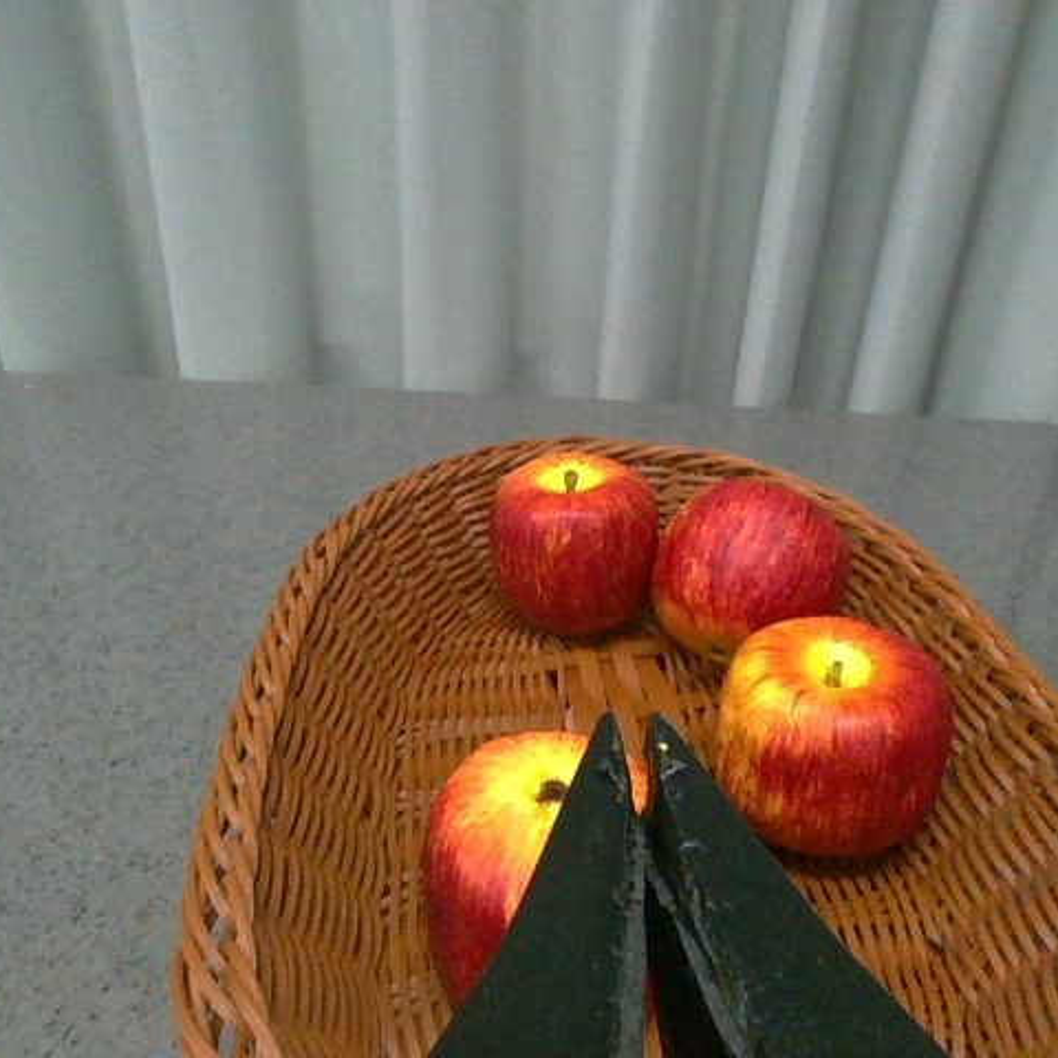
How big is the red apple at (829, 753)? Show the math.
Real size: about 7.1 cm
Endpoints: (813, 851), (852, 621)
Size in the image = sqrt((852 - 813)^2 + (851 - 621)^2) = 233 px
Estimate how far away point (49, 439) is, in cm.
55.6
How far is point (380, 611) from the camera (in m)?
0.34
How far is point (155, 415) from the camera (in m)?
0.59
